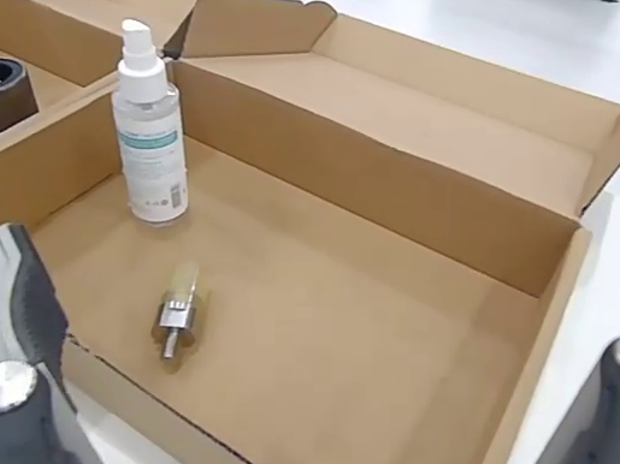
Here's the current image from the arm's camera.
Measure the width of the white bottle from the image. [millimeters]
39mm
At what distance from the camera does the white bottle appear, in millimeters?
364mm
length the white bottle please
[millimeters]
138mm
